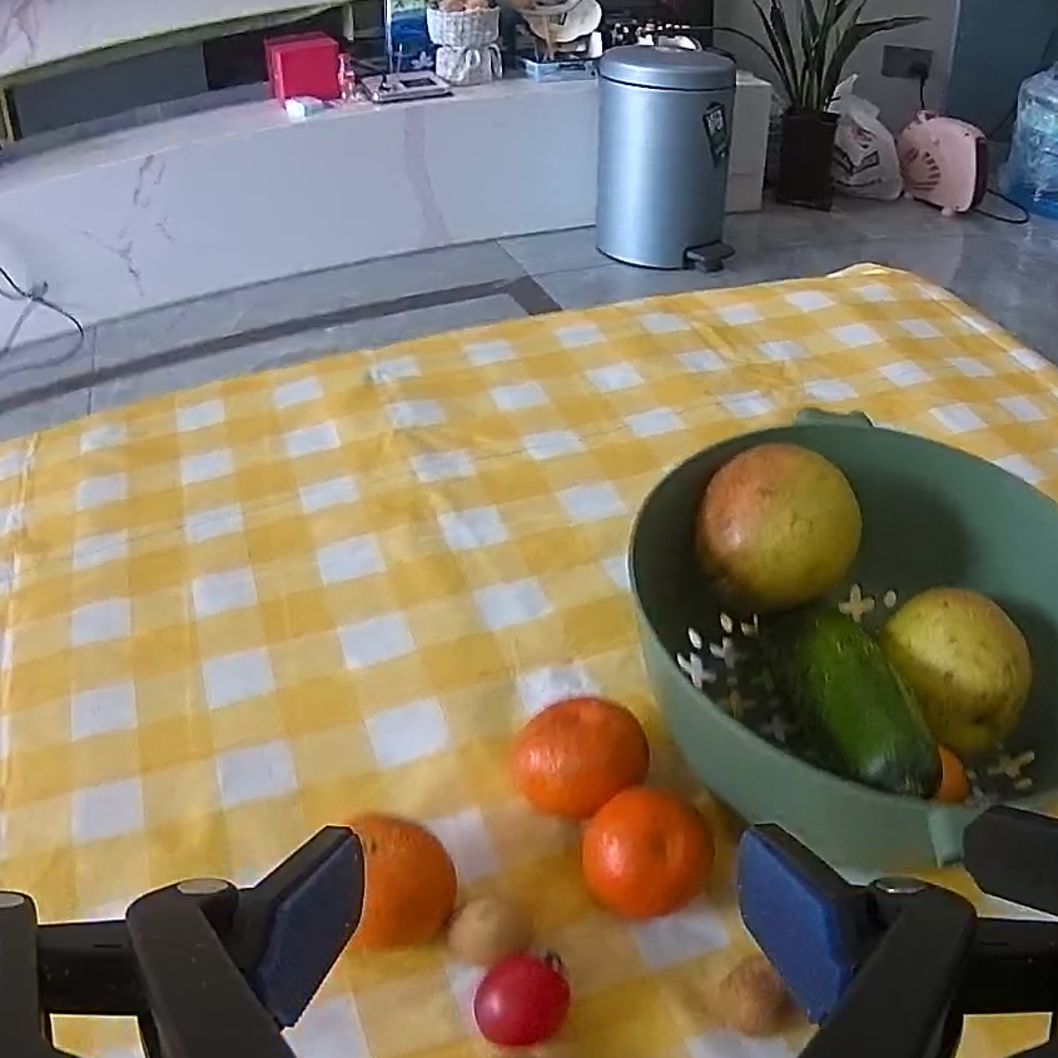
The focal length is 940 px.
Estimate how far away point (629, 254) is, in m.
1.686
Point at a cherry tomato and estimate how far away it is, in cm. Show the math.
Position in the image: (522, 998)
Endpoints: (472, 999), (570, 999)
Apparent size = 570 - 472 = 98 px
Real size ≈ 3.0 cm
Depth = focal length × real size / apparent size = 940 × 3.0 / 98 = 28.8 cm
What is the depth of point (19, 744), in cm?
35.9
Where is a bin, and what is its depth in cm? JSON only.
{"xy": [661, 157], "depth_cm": 152.4}
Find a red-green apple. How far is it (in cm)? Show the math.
Position in the image: (776, 526)
Endpoints: (778, 442), (778, 611)
Apparent size = 611 - 442 = 169 px
Real size ≈ 6.5 cm
Depth = focal length × real size / apparent size = 940 × 6.5 / 169 = 36.2 cm
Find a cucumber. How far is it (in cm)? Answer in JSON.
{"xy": [858, 699], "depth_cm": 28.4}
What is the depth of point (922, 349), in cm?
60.5
